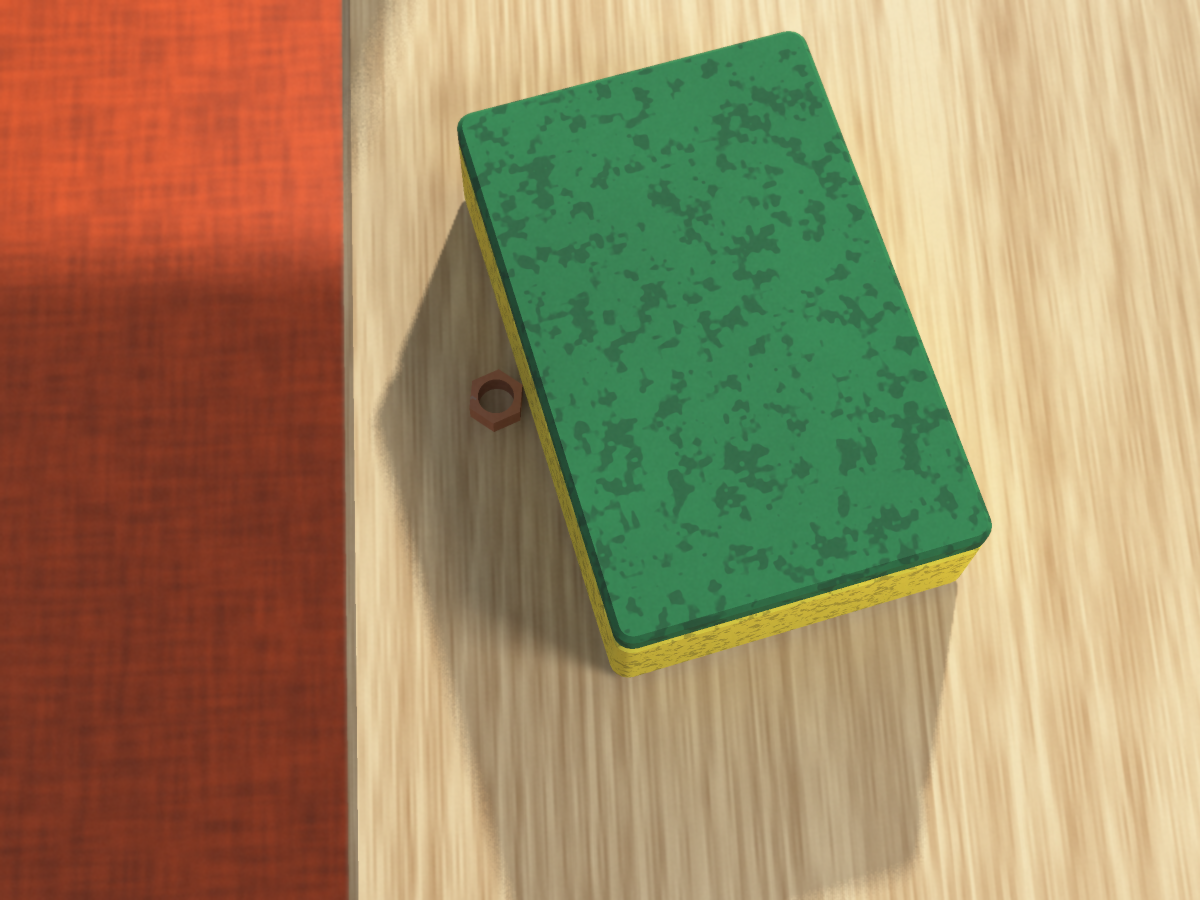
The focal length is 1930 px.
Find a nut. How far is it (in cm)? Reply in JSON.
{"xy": [496, 383], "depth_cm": 37.1}
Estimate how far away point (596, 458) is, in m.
0.338
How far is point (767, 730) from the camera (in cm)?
35.3
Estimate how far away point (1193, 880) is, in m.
0.345
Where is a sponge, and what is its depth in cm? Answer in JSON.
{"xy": [716, 353], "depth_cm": 34.5}
